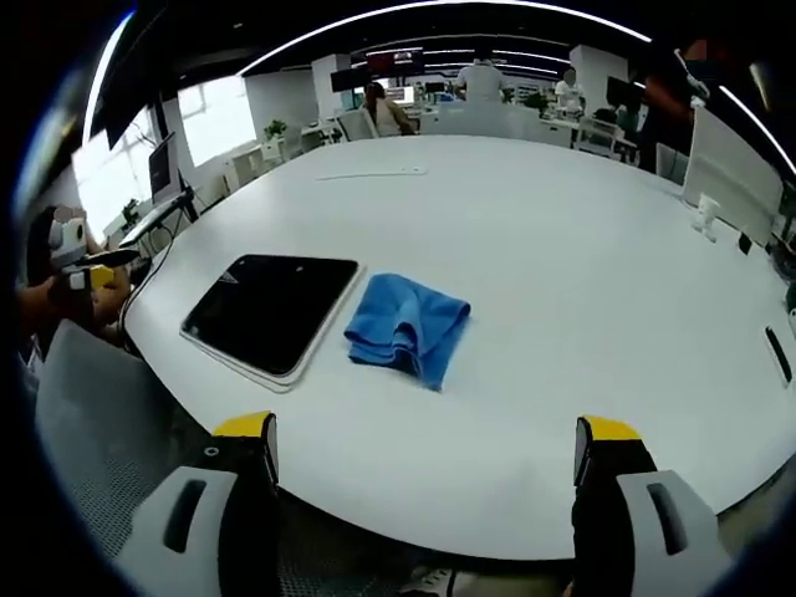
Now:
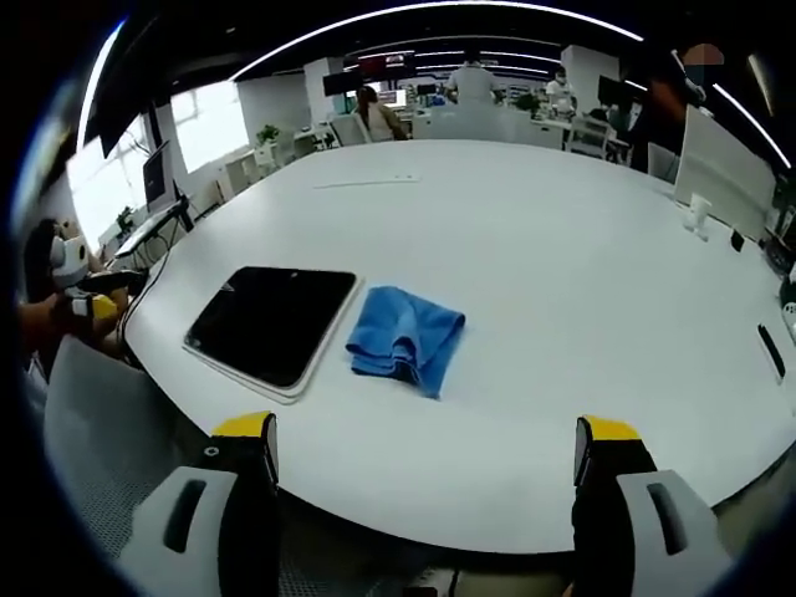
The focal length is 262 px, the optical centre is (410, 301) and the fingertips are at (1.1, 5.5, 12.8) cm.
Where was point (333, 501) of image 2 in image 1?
[331, 501]
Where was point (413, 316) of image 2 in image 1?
[416, 304]
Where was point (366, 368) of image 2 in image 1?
[365, 357]
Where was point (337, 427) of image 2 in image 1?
[333, 418]
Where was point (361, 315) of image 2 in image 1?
[361, 302]
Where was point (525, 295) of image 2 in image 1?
[532, 287]
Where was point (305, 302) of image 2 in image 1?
[306, 291]
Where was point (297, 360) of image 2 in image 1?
[295, 347]
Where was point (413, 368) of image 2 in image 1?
[414, 357]
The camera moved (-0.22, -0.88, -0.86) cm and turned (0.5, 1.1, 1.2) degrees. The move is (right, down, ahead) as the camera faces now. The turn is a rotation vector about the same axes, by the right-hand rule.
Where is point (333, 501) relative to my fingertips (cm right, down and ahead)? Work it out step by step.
Match in image 1: (331, 501)
Lens distortion: too large to triangulate
Depth ≈ 13.5 cm
Right of the camera ≈ -5.2 cm
Down from the camera ≈ 13.7 cm
From the fingertips = (right, down, depth) - fingertips = (-5.2, 13.7, 13.5) - (1.1, 5.5, 12.8) = (-6.3, 8.2, 0.7) cm
Between the fingers? no
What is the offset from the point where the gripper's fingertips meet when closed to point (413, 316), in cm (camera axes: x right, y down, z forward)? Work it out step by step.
Match in image 1: (416, 304)
Lens distortion: small
Without the rotation = (416, 304) rotated by (-0.5, -1.1, -1.2) degrees = (411, 306)
Shift in y = 306 - 316 = -10 px
Pixels from centre = 306 - 301 = 5 px
Depth = (focal length · move down - pixels from centre · move ahead) / shift = (262 · (-0.88) - 5 · (-0.86)) / (-10) = (-230.56 - (-4.3)) / (-10) = -226.26 / (-10) = 22.6 cm
Right of the camera = (x - centre x) · depth / focal length = (413 - 410) · 22.6 / 262 = 0.3 cm
Down from the camera = (y - centre y) · depth / focal length = (316 - 301) · 22.6 / 262 = 1.3 cm
From the fingertips = (right, down, depth) - fingertips = (0.3, 1.3, 22.6) - (1.1, 5.5, 12.8) = (-0.8, -4.2, 9.8) cm
Between the fingers? no
